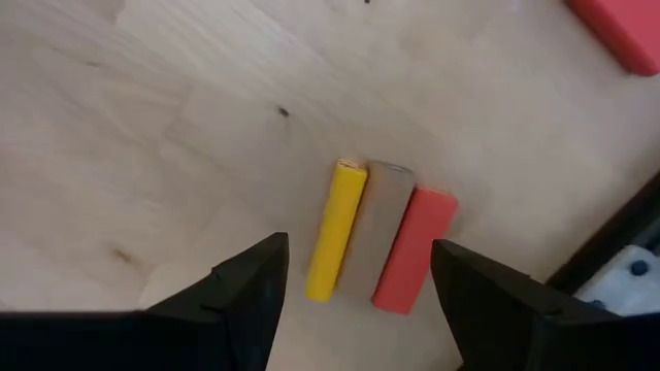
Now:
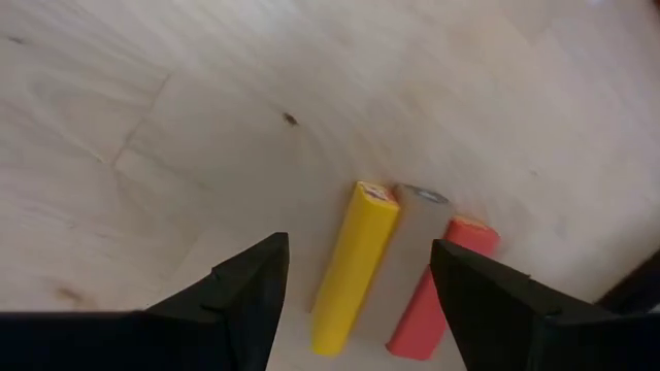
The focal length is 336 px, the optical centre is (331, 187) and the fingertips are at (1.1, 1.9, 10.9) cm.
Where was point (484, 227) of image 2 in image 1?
[444, 192]
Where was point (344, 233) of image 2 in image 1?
[329, 200]
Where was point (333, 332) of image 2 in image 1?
[321, 281]
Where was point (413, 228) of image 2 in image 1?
[382, 193]
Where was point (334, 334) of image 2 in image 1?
[322, 283]
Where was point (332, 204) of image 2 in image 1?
[320, 178]
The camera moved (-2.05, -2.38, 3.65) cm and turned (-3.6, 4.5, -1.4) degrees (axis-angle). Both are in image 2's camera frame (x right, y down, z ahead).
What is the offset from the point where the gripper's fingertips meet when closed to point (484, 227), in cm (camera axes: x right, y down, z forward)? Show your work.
Match in image 1: (444, 192)
Lens distortion: small
With the camera's turn undone = (444, 192) rotated by (3.6, -4.5, 1.4) degrees = (415, 173)
Parallax in x = 415 - 484 = -69 px
Pixels from centre = 415 - 331 = 84 px
Depth = (focal length * move right - pixels from centre * move ahead) / parallax = (336 * (-2.05) - 84 * 3.65) / (-69) = (-688.8 - 306.6) / (-69) = -995.4 / (-69) = 14.4 cm
Right of the camera = (x - centre x) * depth / focal length = (484 - 331) * 14.4 / 336 = 6.6 cm
Down from the camera = (y - centre y) * depth / focal length = (227 - 187) * 14.4 / 336 = 1.7 cm
From the fingertips = (right, down, depth) - fingertips = (6.6, 1.7, 14.4) - (1.1, 1.9, 10.9) = (5.5, -0.2, 3.5) cm
Would the fingertips close on that exact spot? no
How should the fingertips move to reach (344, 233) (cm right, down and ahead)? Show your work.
Match in image 1: (329, 200)
Lens distortion: small
With the camera's turn undone = (329, 200) rotated by (3.6, -4.5, 1.4) degrees = (302, 179)
Parallax in y = 179 - 233 = -54 px
Pixels from centre = 179 - 187 = -8 px
Depth = (focal length * move down - pixels from centre * move ahead) / parallax = (336 * (-2.38) - (-8) * 3.65) / (-54) = (-799.68 - (-29.2)) / (-54) = -770.48 / (-54) = 14.3 cm
Right of the camera = (x - centre x) * depth / focal length = (344 - 331) * 14.3 / 336 = 0.6 cm
Down from the camera = (y - centre y) * depth / focal length = (233 - 187) * 14.3 / 336 = 2.0 cm
From the fingertips = (right, down, depth) - fingertips = (0.6, 2.0, 14.3) - (1.1, 1.9, 10.9) = (-0.5, 0.1, 3.4) cm
Would the fingertips close on that exact spot? no
